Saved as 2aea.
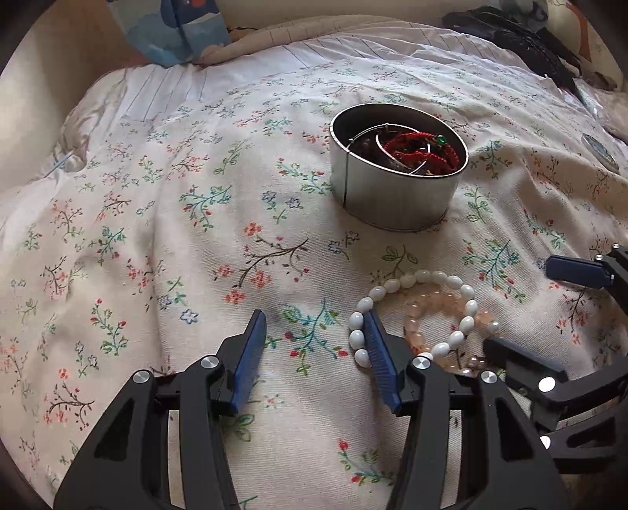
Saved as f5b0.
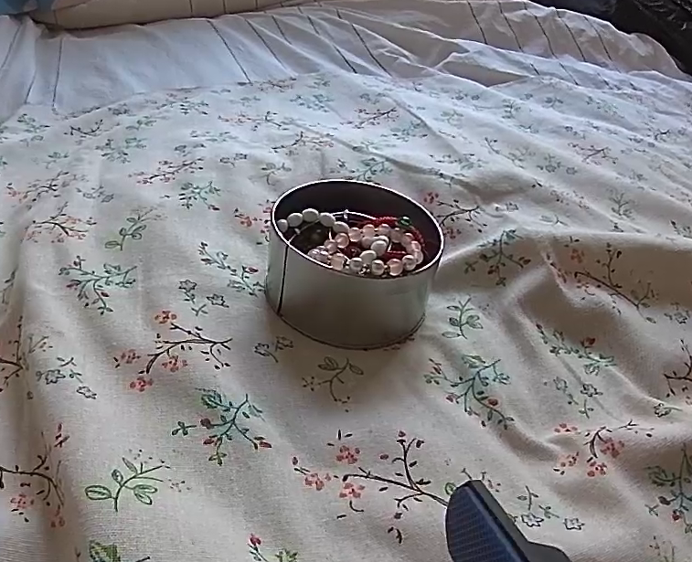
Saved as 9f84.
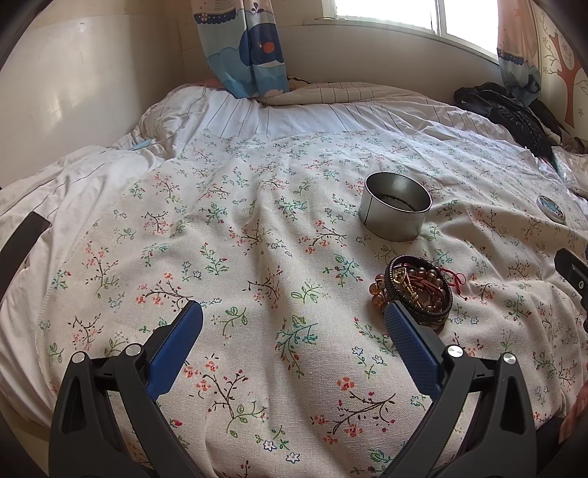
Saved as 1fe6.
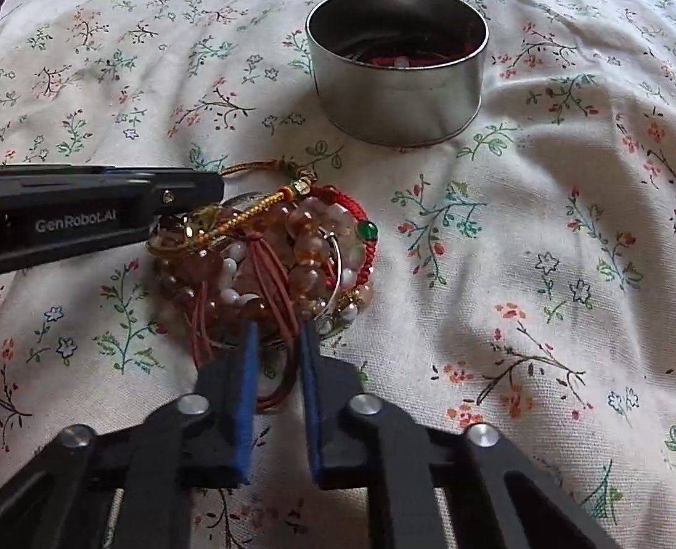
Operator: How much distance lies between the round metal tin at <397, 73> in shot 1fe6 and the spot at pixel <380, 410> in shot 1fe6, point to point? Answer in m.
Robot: Estimated: 0.134 m.
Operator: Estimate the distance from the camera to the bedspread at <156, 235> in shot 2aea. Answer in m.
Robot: About 0.155 m from the camera.
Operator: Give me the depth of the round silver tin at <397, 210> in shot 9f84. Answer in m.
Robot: Depth: 0.249 m.
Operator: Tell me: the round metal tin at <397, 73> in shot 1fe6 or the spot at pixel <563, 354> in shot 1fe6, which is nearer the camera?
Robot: That's the spot at pixel <563, 354> in shot 1fe6.
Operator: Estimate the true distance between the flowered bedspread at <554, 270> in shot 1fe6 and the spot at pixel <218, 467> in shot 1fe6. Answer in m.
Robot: Roughly 0.134 m.
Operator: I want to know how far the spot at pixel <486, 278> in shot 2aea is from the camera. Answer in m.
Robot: 0.122 m from the camera.
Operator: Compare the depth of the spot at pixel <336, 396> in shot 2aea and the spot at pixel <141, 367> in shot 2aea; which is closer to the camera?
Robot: The spot at pixel <336, 396> in shot 2aea sits closer.
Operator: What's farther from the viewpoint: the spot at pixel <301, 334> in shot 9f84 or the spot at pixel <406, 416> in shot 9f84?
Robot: The spot at pixel <301, 334> in shot 9f84, I'd say.
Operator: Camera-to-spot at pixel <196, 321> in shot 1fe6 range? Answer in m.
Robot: Close to 0.132 m.
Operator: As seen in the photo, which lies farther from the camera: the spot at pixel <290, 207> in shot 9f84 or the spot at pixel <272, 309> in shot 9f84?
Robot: My answer is the spot at pixel <290, 207> in shot 9f84.
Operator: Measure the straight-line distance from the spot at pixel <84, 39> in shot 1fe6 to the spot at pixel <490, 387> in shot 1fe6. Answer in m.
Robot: approx 0.481 m
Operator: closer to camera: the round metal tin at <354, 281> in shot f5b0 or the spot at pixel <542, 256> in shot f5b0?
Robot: The round metal tin at <354, 281> in shot f5b0 sits closer.
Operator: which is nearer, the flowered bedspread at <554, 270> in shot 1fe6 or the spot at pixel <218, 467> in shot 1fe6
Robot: That's the spot at pixel <218, 467> in shot 1fe6.
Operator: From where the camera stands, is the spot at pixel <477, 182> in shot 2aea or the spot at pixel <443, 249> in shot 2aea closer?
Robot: It's the spot at pixel <443, 249> in shot 2aea.
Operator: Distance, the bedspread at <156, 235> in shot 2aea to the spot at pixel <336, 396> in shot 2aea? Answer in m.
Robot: Close to 0.162 m.
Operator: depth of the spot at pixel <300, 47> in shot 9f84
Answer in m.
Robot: It's 0.796 m away.
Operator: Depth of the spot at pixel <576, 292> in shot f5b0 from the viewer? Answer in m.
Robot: It's roughly 0.327 m from the lens.
